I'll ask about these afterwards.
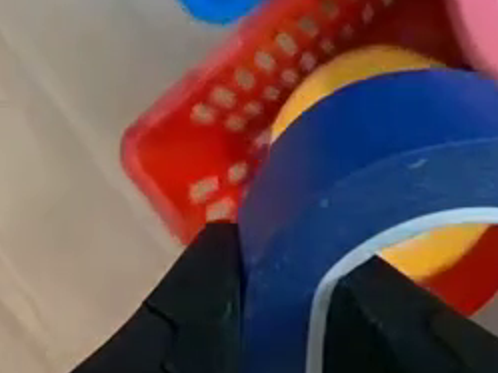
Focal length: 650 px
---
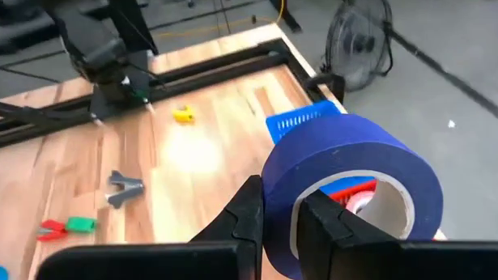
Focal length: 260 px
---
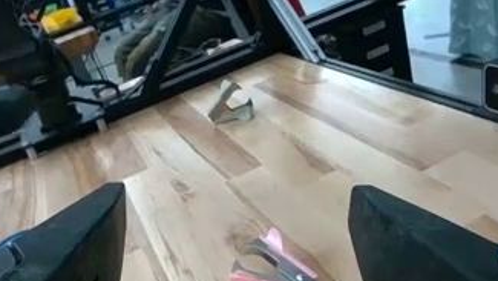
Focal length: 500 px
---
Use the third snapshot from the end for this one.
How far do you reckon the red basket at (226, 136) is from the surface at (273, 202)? About 10.0 centimeters
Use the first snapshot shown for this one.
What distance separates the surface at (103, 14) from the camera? About 21.4 centimeters
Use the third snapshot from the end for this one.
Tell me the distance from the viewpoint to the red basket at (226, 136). About 18.7 centimeters
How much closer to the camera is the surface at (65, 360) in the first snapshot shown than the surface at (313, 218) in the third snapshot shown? 17.5 centimeters
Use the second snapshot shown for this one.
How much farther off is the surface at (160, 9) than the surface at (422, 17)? About 66.5 centimeters
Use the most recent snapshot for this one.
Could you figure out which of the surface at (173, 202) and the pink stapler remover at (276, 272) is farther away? The surface at (173, 202)
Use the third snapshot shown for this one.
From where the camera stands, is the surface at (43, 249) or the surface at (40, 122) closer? The surface at (43, 249)
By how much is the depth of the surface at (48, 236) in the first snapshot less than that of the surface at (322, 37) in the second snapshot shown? 202.2 centimeters
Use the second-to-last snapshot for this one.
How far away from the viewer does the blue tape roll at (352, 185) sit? About 32.2 centimeters
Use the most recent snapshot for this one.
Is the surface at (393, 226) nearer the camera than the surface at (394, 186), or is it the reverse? The surface at (393, 226)
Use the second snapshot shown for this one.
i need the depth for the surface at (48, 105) About 61.6 centimeters
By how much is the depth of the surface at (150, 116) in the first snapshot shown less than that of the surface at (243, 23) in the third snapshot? 71.2 centimeters
